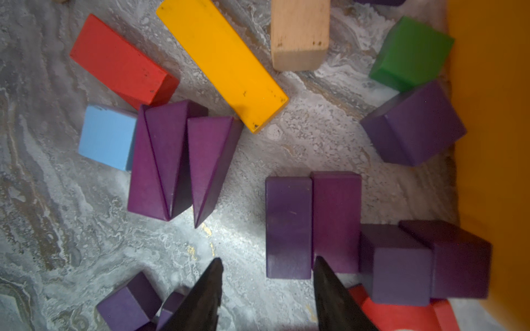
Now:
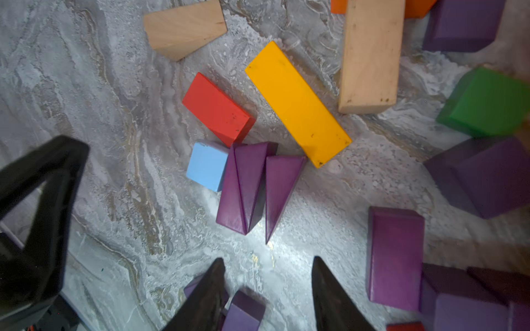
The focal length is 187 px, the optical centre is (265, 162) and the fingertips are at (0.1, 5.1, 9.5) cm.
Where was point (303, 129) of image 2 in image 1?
[234, 86]
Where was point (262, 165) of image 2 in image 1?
[183, 131]
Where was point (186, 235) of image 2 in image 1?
[98, 236]
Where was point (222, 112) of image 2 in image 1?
[130, 68]
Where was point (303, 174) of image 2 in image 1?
[240, 144]
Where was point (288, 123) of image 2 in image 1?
[216, 80]
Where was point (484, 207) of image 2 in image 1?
[412, 155]
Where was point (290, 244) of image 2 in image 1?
[231, 226]
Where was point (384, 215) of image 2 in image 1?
[324, 177]
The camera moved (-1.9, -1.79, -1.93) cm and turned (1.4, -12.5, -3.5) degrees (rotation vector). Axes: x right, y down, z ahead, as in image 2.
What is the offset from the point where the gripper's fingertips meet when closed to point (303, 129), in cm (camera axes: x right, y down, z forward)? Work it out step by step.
In image 1: (234, 86)
Lens distortion: small
Corrected for the turn = (234, 86) rotated by (-1.4, 12.5, 3.5) degrees = (280, 91)
Parallax in y = 91 - 129 = -38 px
Pixels from centre = 91 - 162 = -71 px
Depth = (focal length * move down - pixels from centre * move ahead) / parallax = (187 * (-1.79) - (-71) * (-1.93)) / (-38) = (-334.73 - 137.03) / (-38) = -471.76 / (-38) = 12.4 cm
Right of the camera: about 2.6 cm
Down from the camera: about -2.0 cm
From the fingertips = (right, down, depth) - fingertips = (2.6, -2.0, 12.4) - (0.1, 5.1, 9.5) = (2.5, -7.1, 2.9) cm
Would closing now pinch that exact spot? no
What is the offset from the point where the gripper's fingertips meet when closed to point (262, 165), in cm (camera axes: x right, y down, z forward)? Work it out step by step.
In image 1: (183, 131)
Lens distortion: small
Corrected for the turn = (183, 131) rotated by (-1.4, 12.5, 3.5) degrees = (230, 134)
Parallax in x = 230 - 262 = -32 px
Pixels from centre = 230 - 265 = -35 px
Depth = (focal length * move right - pixels from centre * move ahead) / parallax = (187 * (-1.9) - (-35) * (-1.93)) / (-32) = (-355.3 - 67.55) / (-32) = -422.85 / (-32) = 13.2 cm
Right of the camera = (x - centre x) * depth / focal length = (262 - 265) * 13.2 / 187 = -0.2 cm
Down from the camera = (y - centre y) * depth / focal length = (165 - 162) * 13.2 / 187 = 0.2 cm
From the fingertips = (right, down, depth) - fingertips = (-0.2, 0.2, 13.2) - (0.1, 5.1, 9.5) = (-0.3, -4.9, 3.7) cm
Would closing now pinch that exact spot? no
